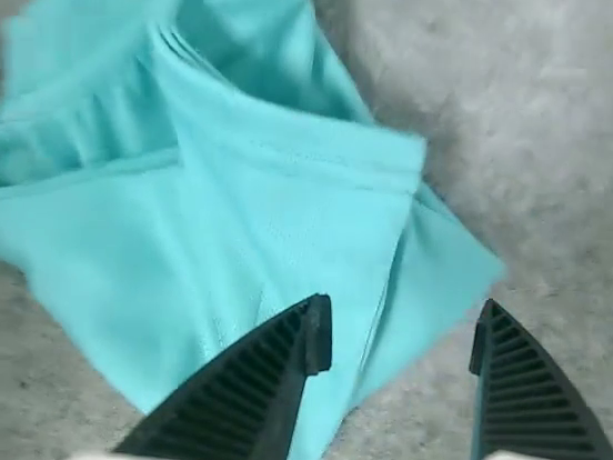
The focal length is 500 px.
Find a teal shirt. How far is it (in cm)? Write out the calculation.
Pixel: (223, 218)
Endpoints: (64, 329), (350, 79)
Size in the image = sqrt((350 - 64)^2 + (329 - 79)^2) = 380 px
True size: about 14.6 cm
Depth = focal length * true size / size in the image = 500 * 14.6 / 380 = 19.2 cm
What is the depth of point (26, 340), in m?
0.200
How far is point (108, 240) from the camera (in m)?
0.190
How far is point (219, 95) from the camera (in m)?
0.162
